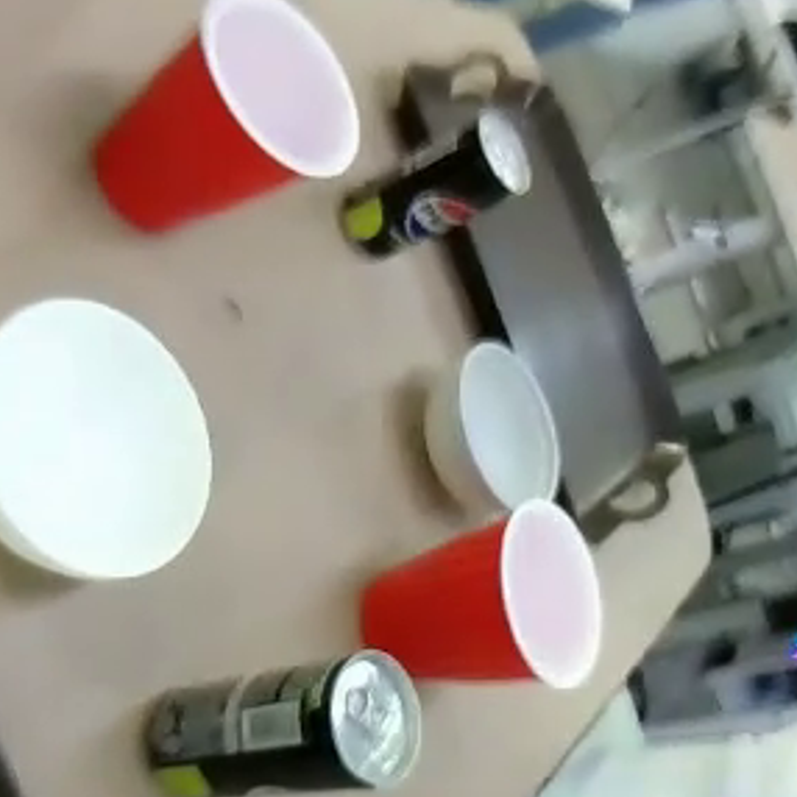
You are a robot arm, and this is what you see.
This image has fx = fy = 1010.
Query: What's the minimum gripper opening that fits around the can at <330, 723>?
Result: 4.9 cm
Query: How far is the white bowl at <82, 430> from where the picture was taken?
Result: 41.2 cm
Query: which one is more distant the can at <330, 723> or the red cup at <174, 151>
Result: the red cup
